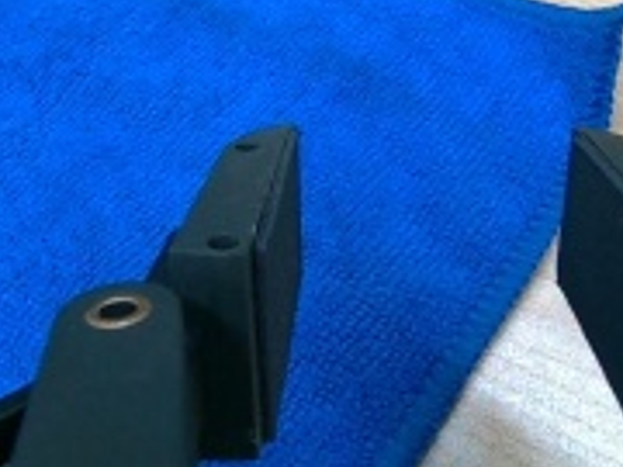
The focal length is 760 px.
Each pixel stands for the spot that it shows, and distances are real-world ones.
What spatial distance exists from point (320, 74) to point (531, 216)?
0.060 m

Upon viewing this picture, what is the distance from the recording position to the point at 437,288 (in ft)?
0.464

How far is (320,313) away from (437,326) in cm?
2.2

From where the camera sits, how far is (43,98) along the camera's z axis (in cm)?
18.0

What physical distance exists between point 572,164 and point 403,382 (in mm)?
53

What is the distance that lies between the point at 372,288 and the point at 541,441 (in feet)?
0.131

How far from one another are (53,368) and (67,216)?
3.96 inches

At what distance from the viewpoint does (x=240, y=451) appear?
0.081 meters

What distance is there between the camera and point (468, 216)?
0.490 feet

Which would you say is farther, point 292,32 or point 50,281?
point 292,32

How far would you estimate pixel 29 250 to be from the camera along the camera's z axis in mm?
157

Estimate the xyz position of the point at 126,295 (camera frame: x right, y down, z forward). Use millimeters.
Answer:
(-18, 6, 75)

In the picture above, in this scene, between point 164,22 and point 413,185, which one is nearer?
point 413,185

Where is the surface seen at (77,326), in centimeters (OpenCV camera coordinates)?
(-2.1, 0.8, 7.0)

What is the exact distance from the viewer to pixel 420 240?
0.148 m

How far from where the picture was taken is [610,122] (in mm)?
160

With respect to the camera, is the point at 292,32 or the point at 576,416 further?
the point at 292,32

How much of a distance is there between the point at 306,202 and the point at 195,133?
3.2cm

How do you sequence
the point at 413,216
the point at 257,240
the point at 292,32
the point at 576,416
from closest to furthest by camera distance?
the point at 257,240, the point at 576,416, the point at 413,216, the point at 292,32

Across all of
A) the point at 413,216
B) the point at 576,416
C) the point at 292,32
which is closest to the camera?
the point at 576,416

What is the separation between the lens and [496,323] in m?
0.136

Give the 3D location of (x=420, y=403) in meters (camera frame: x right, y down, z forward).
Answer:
(0.019, 0.029, 0.131)

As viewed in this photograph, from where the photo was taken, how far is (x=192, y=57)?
18.1 centimetres
